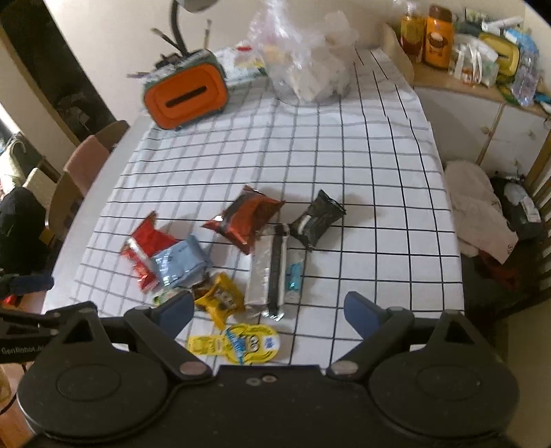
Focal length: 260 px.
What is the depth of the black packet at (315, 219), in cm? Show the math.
True size: about 7.2 cm
Opposite edges: (298, 239), (334, 200)
Apparent size = sqrt((334 - 298)^2 + (239 - 200)^2) = 53 px
Distance from the camera = focal length * true size / apparent size = 260 * 7.2 / 53 = 35.3 cm
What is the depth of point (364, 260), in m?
0.32
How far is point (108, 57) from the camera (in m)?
0.73
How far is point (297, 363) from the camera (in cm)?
28.2
